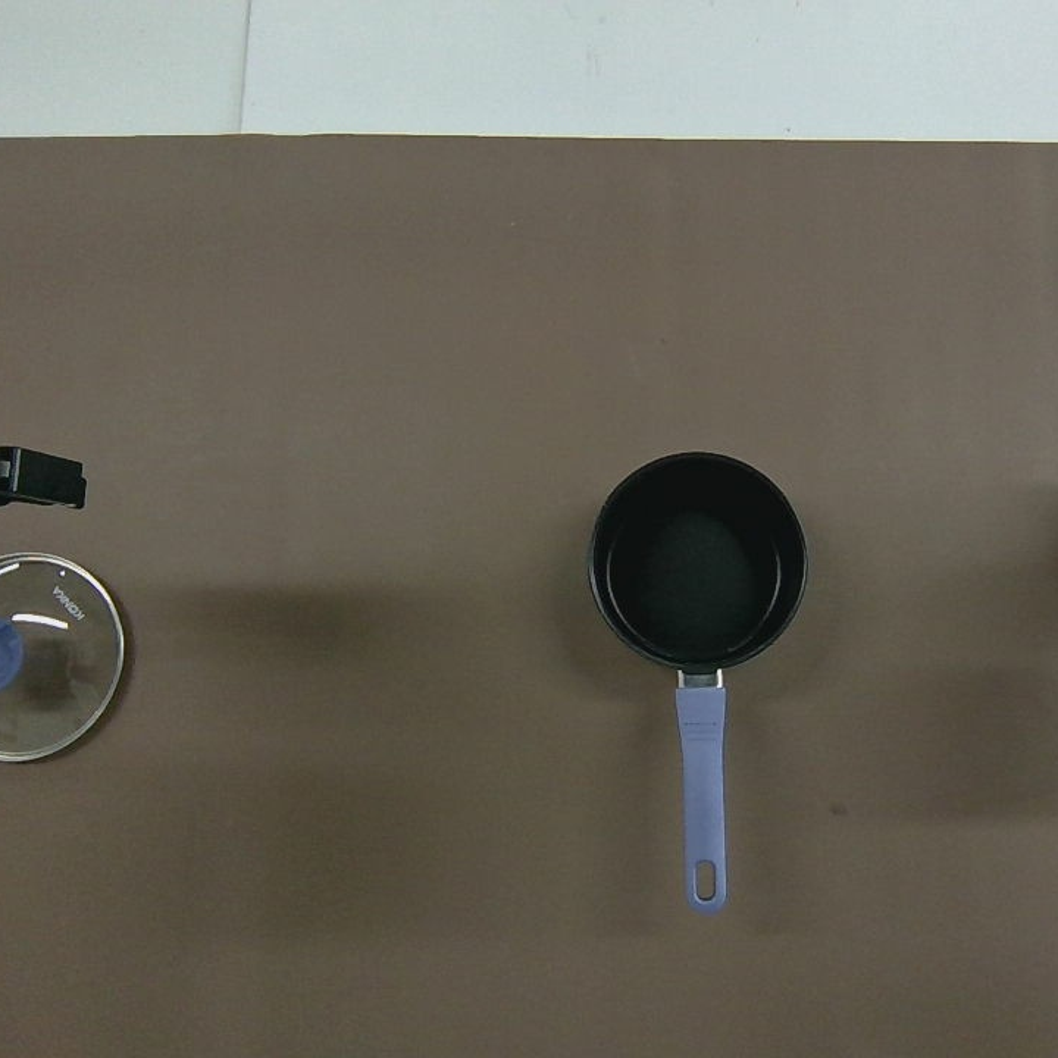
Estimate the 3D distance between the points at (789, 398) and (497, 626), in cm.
32.7
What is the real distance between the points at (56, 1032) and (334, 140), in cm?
79.3
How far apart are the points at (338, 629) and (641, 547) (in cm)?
26.9
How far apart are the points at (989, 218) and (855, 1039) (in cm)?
72.5
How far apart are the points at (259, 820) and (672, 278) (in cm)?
59.0
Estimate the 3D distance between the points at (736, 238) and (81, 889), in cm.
78.6
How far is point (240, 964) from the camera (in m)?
0.821
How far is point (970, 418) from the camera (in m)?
0.896
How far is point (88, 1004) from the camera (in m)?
0.813
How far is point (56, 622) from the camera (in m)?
0.855
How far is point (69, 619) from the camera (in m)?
0.855
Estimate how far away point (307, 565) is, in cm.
87.4
